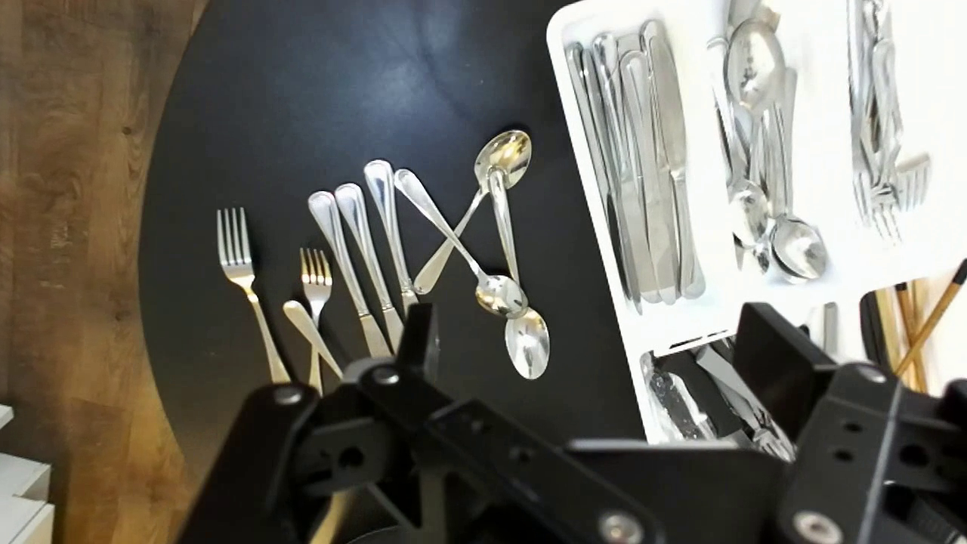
1. 0.02 m wide hole, the spoon bowl near (525, 329) pass or not
no
